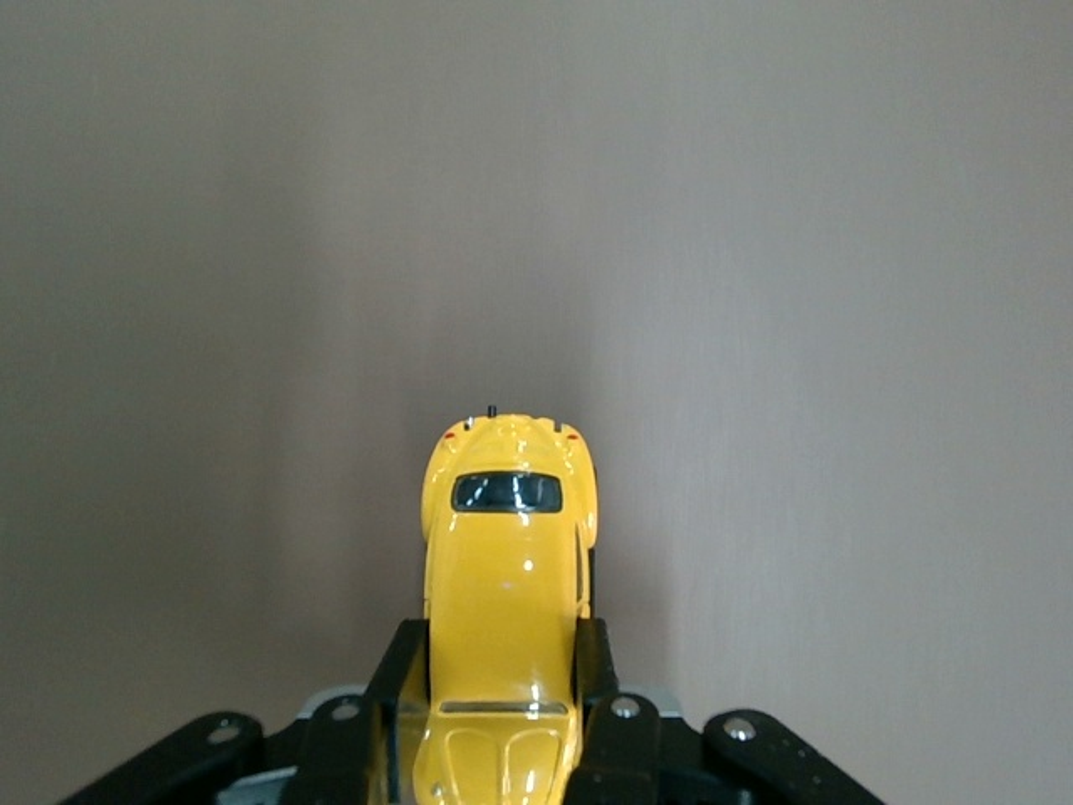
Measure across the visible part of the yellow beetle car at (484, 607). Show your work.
Actual size ≈ 3.9 cm
Edges: (425, 606), (589, 611)
Size in pixels = √((589 - 425)² + (611 - 606)²) = 164 px
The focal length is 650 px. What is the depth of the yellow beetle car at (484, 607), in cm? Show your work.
Depth = focal length · actual size / size in pixels = 650 · 3.9 / 164 = 15.5 cm
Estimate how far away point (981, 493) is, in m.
0.193
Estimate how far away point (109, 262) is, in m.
0.211
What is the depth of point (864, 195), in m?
0.200
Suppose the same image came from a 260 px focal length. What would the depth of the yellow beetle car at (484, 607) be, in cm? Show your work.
Depth = focal length · actual size / size in pixels = 260 · 3.9 / 164 = 6.2 cm
